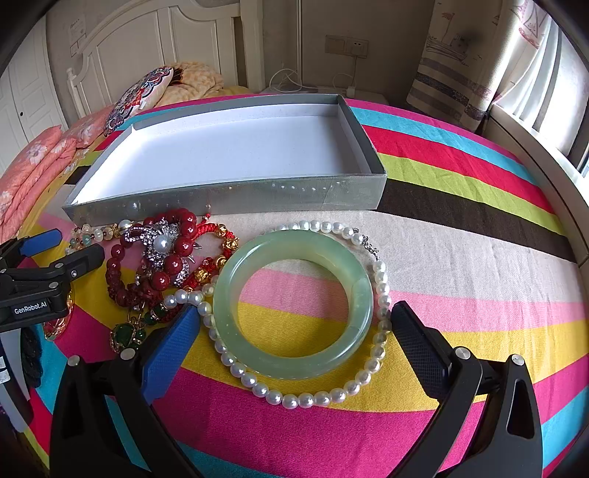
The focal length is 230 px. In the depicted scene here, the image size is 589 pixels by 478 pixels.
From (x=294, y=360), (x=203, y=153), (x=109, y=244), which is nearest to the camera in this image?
(x=294, y=360)

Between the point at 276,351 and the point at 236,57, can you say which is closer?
the point at 276,351

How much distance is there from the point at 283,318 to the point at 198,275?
5.3 centimetres

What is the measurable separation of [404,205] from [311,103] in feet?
0.565

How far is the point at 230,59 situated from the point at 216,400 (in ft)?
3.680

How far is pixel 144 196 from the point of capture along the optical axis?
0.132 m

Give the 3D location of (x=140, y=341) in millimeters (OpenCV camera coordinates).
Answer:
(-86, 55, 96)

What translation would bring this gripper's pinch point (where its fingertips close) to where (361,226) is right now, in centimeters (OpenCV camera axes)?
(4.3, -4.8, 2.1)

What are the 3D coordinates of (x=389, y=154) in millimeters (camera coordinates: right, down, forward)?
(96, -91, 207)

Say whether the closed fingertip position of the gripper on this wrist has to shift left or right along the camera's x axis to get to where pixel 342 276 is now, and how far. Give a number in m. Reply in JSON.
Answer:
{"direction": "right", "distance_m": 0.023}

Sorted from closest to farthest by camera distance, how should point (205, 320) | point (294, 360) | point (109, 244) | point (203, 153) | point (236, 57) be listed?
point (294, 360) < point (205, 320) < point (109, 244) < point (203, 153) < point (236, 57)

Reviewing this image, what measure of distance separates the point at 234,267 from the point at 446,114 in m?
0.731

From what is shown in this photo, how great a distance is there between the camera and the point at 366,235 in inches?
5.73

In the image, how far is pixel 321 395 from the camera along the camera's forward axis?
0.088m

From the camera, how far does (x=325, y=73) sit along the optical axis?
0.761m

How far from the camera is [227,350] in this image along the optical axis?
0.325 ft

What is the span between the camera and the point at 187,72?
682mm

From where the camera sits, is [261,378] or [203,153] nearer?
[261,378]

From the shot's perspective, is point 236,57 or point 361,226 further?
point 236,57

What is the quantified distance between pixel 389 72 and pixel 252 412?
1.081 metres

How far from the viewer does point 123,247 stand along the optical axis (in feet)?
0.442

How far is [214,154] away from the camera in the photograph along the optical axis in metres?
0.201

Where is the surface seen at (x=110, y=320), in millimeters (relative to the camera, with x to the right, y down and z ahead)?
(-123, 51, 107)

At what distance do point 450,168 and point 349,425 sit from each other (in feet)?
0.835

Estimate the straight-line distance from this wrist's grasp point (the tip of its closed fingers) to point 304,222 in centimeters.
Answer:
5.2

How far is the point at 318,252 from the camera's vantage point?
12.3cm

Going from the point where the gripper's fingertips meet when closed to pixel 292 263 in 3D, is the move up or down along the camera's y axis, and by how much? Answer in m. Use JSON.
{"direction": "up", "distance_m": 0.025}
